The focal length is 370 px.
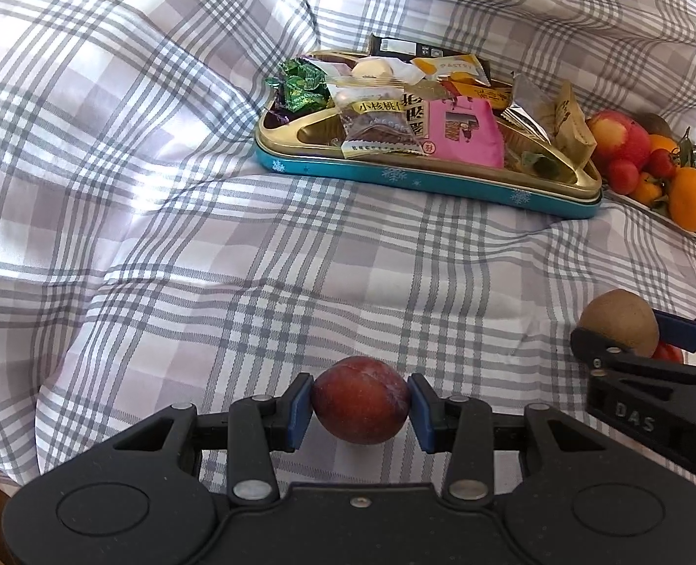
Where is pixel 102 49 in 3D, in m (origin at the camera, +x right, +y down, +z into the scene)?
(-0.164, -0.156, 0.163)

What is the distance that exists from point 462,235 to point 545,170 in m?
0.104

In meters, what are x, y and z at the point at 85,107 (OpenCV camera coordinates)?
(-0.169, -0.114, 0.169)

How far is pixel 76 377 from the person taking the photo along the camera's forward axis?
0.176m

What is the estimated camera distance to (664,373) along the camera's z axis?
0.108 m

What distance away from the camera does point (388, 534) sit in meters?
0.048

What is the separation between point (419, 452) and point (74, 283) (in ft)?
0.844

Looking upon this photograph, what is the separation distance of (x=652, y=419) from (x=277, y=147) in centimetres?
28.0

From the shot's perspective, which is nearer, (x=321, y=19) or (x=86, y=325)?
(x=86, y=325)

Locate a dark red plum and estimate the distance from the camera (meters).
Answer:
(359, 398), 0.125 meters

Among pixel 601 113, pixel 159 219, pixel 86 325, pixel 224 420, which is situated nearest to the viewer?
pixel 224 420

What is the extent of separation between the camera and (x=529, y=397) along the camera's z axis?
18.1 cm

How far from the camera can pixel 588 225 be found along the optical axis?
0.255 meters

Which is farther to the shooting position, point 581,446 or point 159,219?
point 159,219

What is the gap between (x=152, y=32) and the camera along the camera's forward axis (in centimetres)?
19.4

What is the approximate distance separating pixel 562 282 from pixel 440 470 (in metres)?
0.158

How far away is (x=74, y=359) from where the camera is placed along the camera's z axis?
185 millimetres

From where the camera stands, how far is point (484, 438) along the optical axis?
0.076 metres
